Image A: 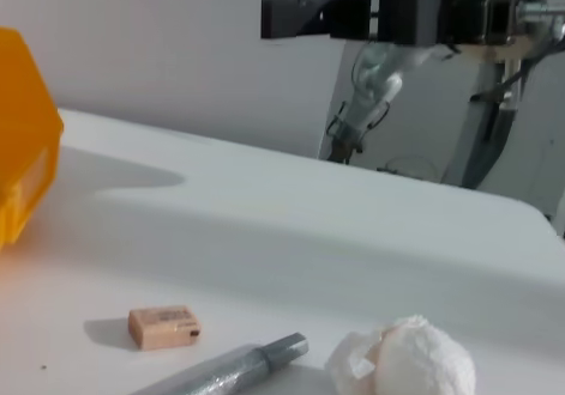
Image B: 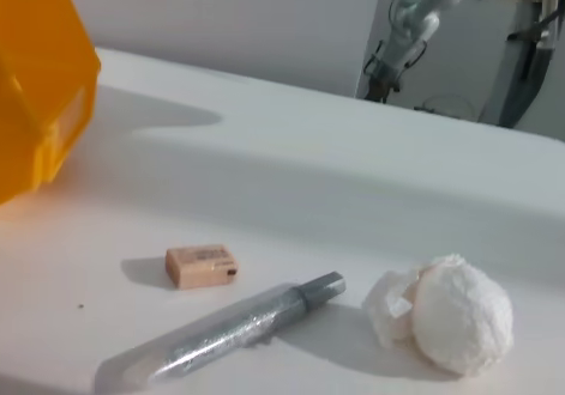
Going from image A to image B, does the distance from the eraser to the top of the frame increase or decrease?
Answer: decrease
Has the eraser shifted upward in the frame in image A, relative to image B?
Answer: no
